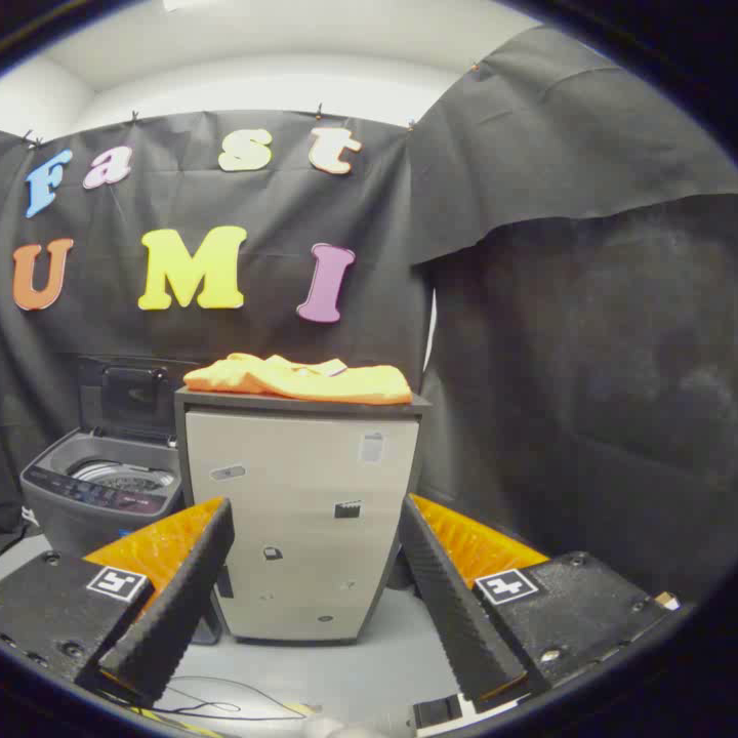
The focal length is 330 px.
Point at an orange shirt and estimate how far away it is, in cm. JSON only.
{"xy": [300, 378], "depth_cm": 55.5}
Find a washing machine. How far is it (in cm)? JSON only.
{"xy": [103, 491], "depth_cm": 50.0}
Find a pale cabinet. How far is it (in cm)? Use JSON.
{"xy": [297, 514], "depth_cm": 53.8}
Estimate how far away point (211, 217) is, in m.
0.953
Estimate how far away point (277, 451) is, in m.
0.502
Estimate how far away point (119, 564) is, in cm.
7.7
